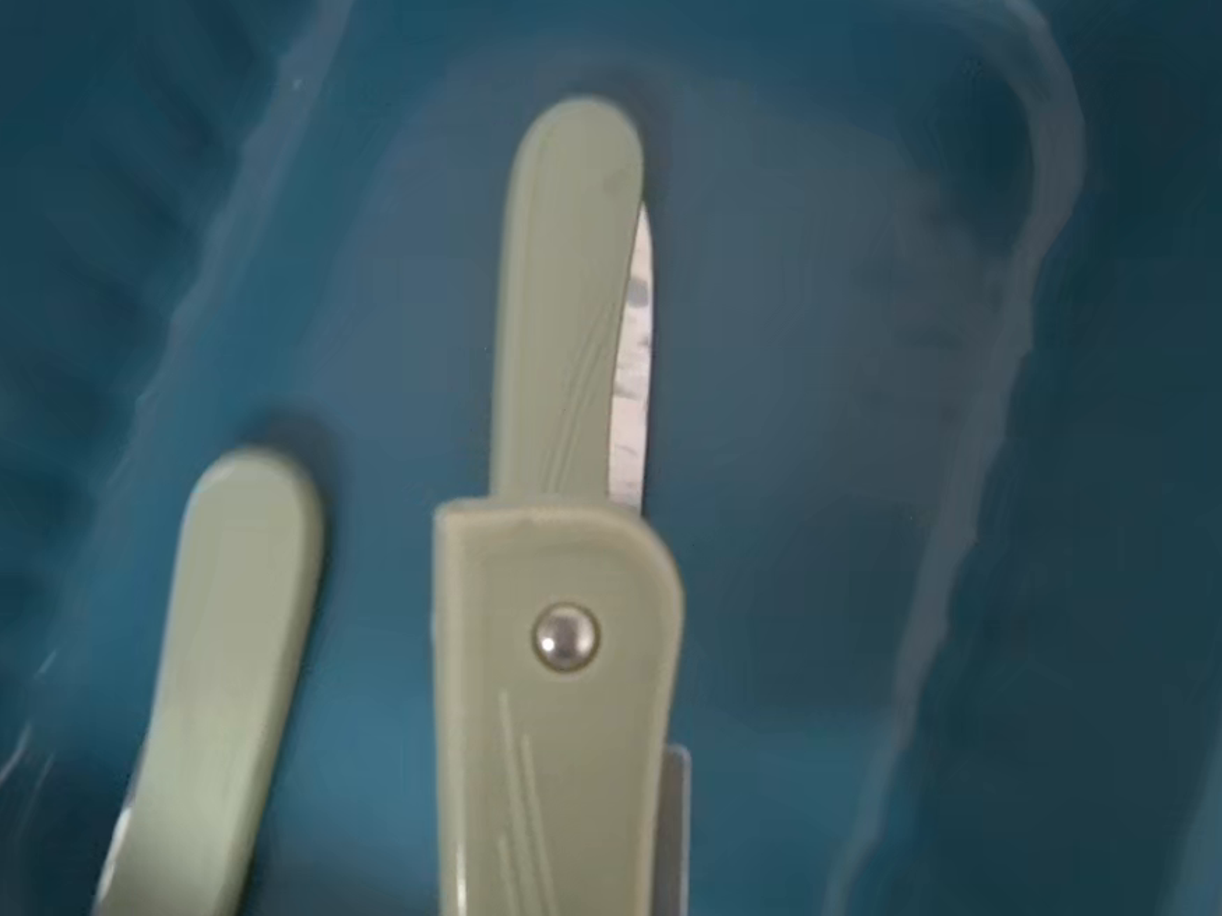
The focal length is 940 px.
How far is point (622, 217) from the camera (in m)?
0.152
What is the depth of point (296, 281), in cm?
16.3
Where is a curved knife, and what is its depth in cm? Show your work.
Location: (194, 784)
Endpoints: (134, 773), (264, 806)
Span in the image = √((264 − 134)² + (806 − 773)²) = 134 px
Physical span ≈ 2.1 cm
Distance = focal length × physical span ÷ span in the image = 940 × 2.1 ÷ 134 = 14.7 cm
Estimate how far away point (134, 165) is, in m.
0.142
